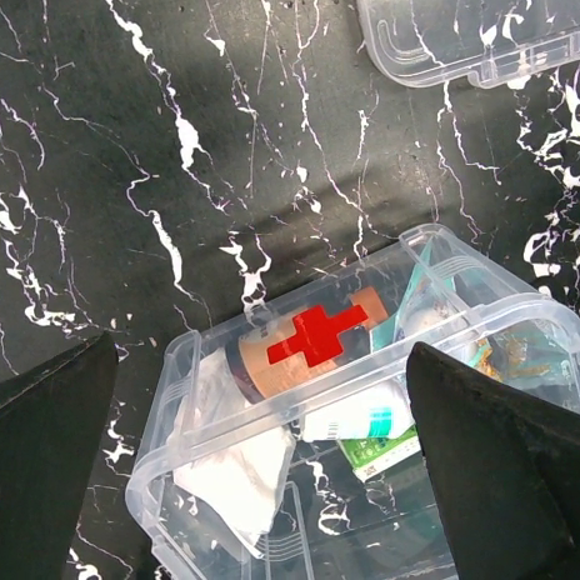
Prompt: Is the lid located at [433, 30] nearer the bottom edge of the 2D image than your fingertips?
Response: no

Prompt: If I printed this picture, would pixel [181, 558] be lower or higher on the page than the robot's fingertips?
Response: lower

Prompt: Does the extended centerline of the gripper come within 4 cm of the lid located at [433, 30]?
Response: no

